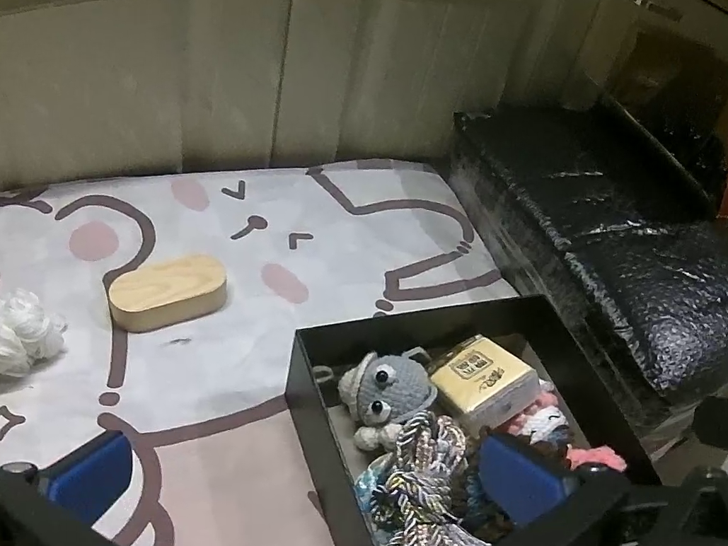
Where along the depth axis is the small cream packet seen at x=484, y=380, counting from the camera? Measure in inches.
12in
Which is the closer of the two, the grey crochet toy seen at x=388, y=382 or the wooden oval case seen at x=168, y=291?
the grey crochet toy
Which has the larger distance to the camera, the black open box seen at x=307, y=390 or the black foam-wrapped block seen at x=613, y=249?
the black foam-wrapped block
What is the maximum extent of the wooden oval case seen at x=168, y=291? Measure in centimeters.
9cm
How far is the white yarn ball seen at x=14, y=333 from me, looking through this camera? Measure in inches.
12in
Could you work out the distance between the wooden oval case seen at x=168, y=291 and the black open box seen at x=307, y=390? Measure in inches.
6in
